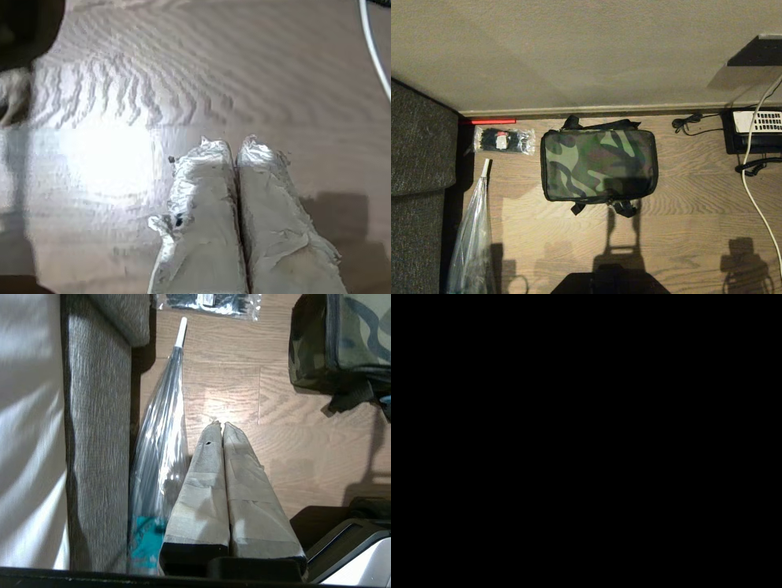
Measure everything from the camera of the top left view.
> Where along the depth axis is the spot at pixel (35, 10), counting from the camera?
0.58m or so.
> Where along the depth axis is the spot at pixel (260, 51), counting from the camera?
0.58m or so.
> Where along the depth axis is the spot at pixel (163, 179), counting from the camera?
0.58m or so.
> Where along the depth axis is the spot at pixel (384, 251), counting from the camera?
0.57m or so.
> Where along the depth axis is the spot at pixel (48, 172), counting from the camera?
0.58m or so.
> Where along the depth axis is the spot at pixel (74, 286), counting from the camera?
0.57m or so.
